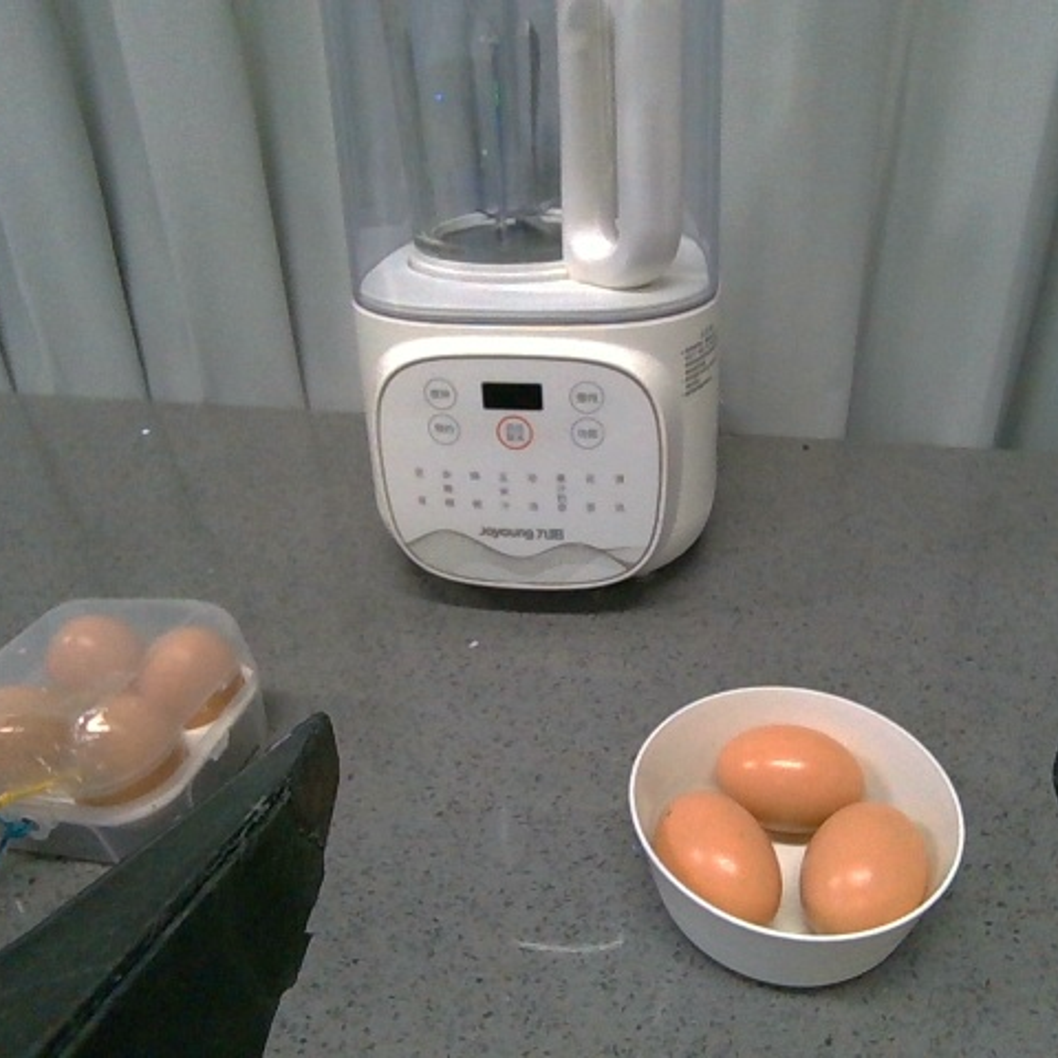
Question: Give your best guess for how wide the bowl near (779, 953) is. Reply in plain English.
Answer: Measured across, the bowl near (779, 953) comes to 119 millimetres.

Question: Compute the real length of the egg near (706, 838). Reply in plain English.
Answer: Taking its longest dimension, the egg near (706, 838) measures about 53 millimetres.

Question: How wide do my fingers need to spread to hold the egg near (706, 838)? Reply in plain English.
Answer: Measured across, the egg near (706, 838) comes to 34 millimetres.

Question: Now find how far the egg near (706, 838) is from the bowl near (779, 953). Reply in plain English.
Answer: The actual distance between the bowl near (779, 953) and the egg near (706, 838) is close to 45 millimetres.

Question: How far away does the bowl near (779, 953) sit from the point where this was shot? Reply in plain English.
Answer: The estimated depth of the bowl near (779, 953) from the camera is 290 millimetres.

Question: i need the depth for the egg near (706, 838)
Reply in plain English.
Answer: The camera's distance to the egg near (706, 838) comes out to 315 millimetres.

